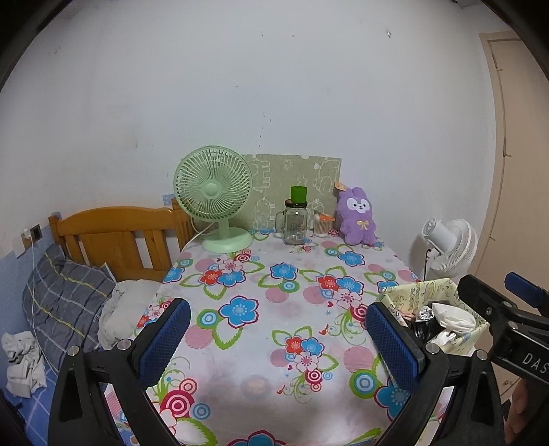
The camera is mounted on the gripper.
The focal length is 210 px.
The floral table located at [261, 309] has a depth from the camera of 43 centimeters.
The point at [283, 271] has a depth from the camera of 56 centimeters.
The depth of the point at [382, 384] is 25 centimeters.
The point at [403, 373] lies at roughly 6 centimeters from the camera.
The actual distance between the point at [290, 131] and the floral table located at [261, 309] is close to 58 centimeters.
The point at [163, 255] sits 80 centimeters from the camera.
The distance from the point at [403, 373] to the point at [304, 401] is 25 centimeters.
